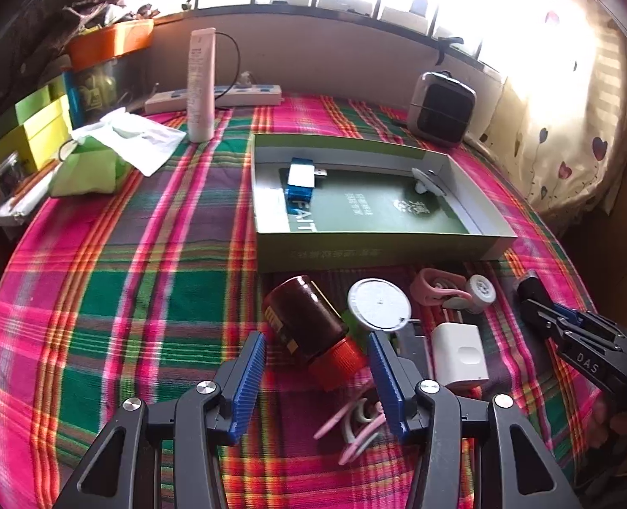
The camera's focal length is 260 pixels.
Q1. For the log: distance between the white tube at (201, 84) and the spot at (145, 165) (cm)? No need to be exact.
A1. About 11 cm.

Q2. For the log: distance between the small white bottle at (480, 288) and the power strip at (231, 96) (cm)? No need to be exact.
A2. About 46 cm.

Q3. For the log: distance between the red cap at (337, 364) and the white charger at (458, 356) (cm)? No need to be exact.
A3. About 8 cm.

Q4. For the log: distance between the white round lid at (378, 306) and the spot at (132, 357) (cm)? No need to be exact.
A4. About 14 cm.

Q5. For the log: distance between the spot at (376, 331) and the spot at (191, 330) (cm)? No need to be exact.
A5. About 10 cm.

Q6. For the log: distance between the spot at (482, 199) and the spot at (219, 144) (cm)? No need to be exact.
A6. About 31 cm.

